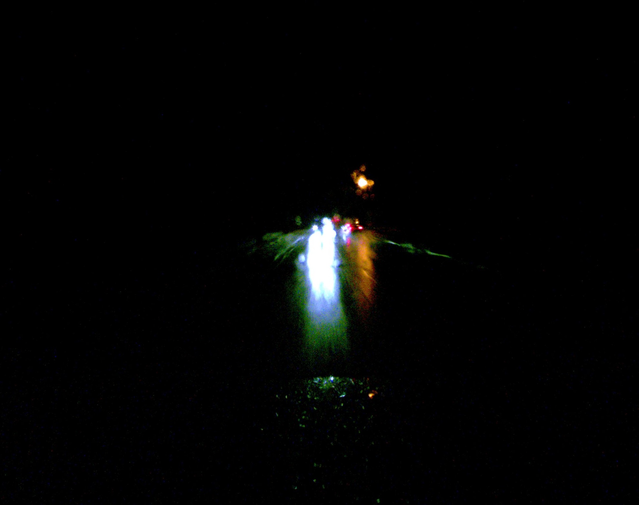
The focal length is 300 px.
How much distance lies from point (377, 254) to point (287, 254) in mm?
4425

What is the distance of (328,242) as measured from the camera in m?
22.5

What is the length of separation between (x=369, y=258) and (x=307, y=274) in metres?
4.04

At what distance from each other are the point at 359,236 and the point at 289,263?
13529 mm

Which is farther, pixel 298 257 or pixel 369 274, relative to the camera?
pixel 298 257

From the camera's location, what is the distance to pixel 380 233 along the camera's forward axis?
1132 inches

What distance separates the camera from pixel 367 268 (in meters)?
10.3

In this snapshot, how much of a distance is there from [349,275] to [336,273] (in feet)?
1.46

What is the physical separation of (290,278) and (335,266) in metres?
2.38

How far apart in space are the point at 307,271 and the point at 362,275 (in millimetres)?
1951

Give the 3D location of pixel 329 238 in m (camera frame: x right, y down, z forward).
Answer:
(0.88, -1.22, 26.59)

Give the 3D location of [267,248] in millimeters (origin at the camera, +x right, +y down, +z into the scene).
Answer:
(-3088, -258, 17809)

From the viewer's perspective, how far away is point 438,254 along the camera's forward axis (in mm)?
12713

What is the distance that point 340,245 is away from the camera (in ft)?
64.0

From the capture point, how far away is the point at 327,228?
39.6 m

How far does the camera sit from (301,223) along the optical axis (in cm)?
5439

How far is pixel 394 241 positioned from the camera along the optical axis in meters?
20.0

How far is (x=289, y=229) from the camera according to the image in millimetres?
38118

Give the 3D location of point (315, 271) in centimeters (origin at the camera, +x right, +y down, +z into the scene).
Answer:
(-15, 65, 1029)
